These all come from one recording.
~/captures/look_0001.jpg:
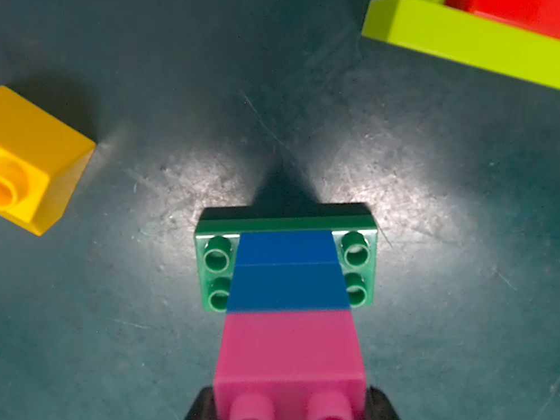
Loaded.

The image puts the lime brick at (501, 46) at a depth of 0.074 meters.
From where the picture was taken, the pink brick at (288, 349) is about 0.084 meters away.
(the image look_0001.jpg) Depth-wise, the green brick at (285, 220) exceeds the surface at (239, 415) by 0.044 meters.
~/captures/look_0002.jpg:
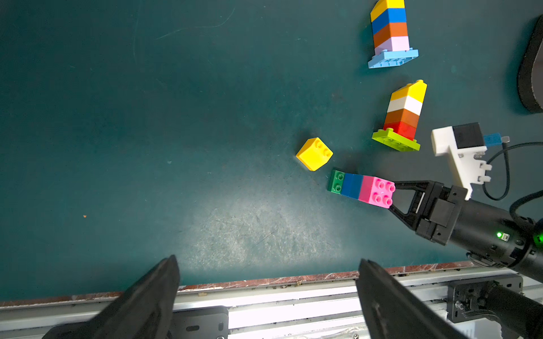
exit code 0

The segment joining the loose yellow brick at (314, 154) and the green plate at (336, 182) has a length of 0.059 meters.
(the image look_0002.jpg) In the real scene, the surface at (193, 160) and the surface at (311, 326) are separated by 0.286 meters, point to point.
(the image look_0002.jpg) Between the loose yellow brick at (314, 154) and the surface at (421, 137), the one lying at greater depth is the surface at (421, 137).
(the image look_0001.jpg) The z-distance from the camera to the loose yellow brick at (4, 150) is 0.090 meters.
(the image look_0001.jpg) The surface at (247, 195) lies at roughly 0.118 meters from the camera.
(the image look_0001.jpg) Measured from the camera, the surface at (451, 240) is 0.122 meters away.
